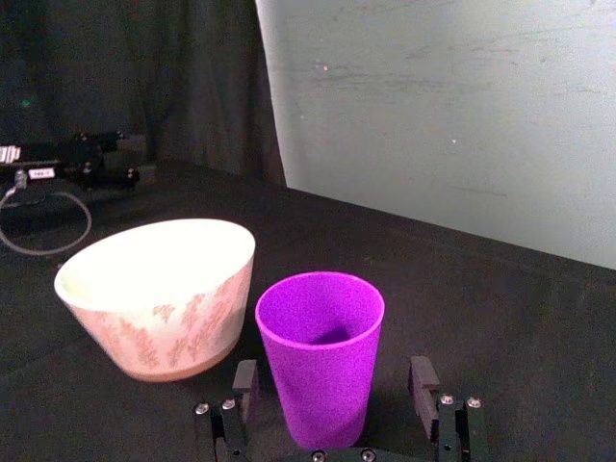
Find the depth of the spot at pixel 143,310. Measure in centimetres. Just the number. 20.7
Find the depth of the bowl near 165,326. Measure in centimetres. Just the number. 21.8
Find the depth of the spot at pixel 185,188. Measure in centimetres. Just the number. 68.8
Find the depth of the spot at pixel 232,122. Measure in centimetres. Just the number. 97.9
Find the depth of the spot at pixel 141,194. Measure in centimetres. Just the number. 66.6
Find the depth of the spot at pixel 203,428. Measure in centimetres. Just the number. 12.8
